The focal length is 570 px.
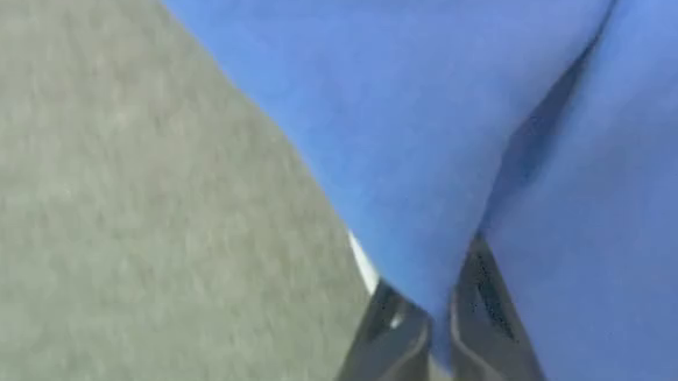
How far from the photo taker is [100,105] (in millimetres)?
128

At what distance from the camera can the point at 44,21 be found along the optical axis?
0.127 meters

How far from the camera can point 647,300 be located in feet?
0.440

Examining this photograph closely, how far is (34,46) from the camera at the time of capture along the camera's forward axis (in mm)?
128

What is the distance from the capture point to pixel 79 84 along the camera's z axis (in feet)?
0.419
